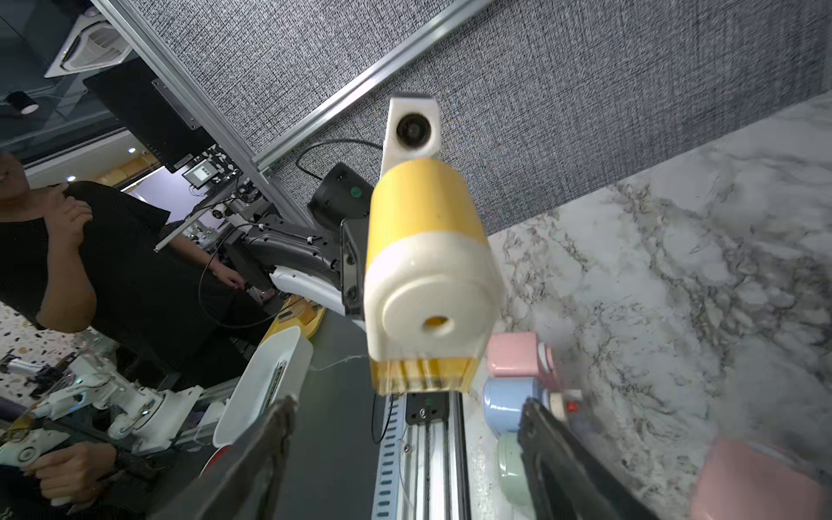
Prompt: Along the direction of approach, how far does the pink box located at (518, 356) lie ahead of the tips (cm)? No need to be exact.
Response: 20

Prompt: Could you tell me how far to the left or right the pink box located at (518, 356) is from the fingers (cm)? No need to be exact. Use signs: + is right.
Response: 14

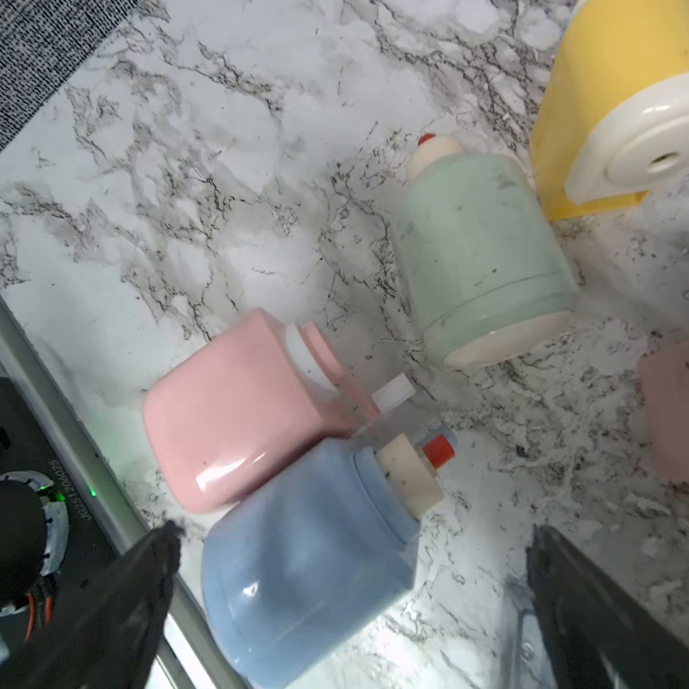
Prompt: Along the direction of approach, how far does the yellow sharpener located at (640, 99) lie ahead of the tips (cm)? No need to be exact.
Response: 9

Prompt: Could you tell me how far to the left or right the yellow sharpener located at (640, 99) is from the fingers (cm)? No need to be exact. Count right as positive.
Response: 10

